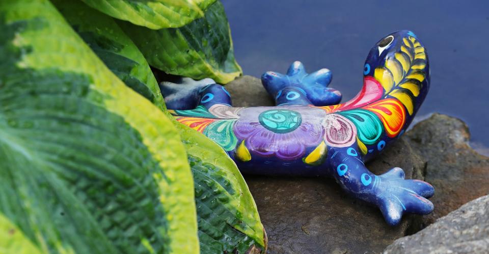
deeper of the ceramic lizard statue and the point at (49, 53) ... The ceramic lizard statue.
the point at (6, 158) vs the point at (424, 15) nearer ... The point at (6, 158).
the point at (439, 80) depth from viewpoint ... 92.8 centimetres.
